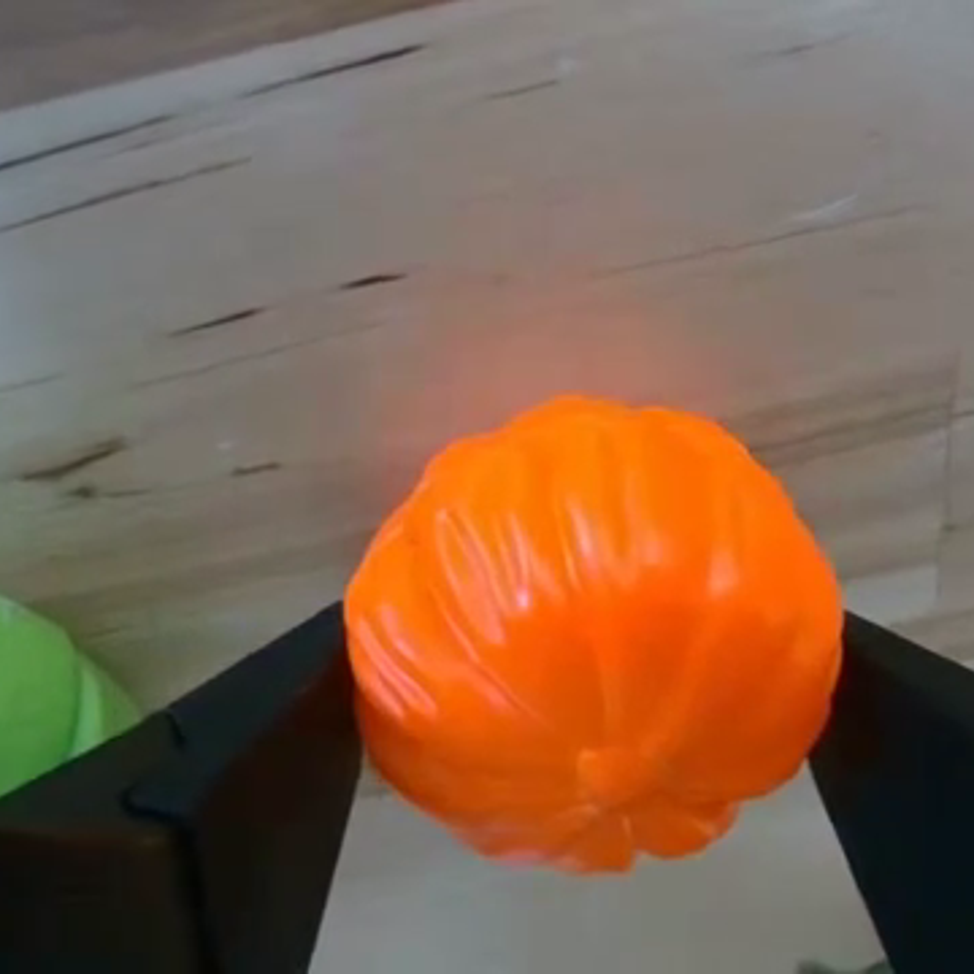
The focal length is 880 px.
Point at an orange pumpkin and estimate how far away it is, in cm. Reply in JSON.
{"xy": [593, 607], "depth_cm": 7.7}
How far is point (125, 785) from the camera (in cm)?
6.2
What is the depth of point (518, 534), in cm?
8.0
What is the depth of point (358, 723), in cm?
8.9
